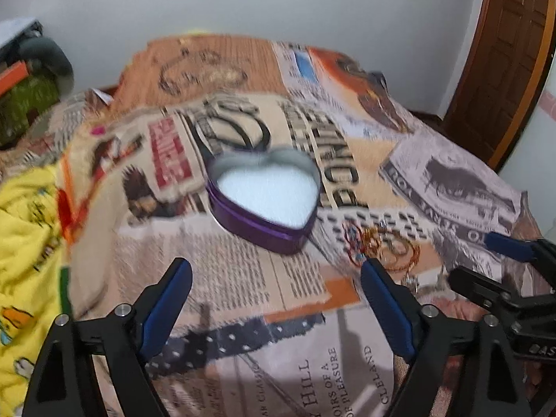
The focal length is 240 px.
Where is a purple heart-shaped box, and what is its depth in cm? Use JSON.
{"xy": [280, 238], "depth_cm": 17.5}
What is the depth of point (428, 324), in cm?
6.0
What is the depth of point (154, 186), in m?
0.22
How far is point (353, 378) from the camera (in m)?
0.12
